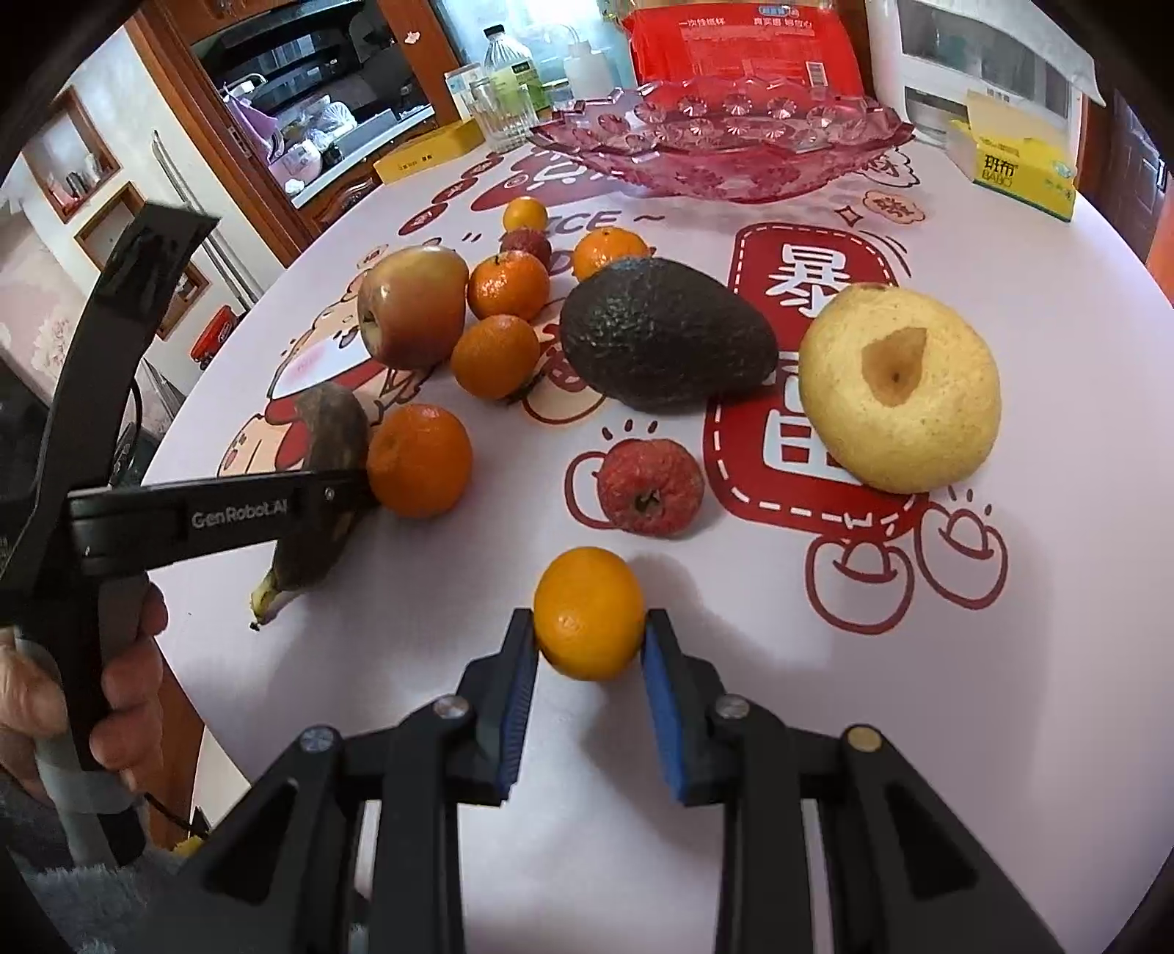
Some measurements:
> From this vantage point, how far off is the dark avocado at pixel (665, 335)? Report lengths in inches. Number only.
5.6
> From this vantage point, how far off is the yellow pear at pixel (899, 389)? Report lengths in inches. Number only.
4.0
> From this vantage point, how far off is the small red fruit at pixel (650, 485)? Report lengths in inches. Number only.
5.1
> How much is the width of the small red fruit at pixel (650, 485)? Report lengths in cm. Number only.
3.3
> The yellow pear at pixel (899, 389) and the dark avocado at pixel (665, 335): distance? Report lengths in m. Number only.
0.078
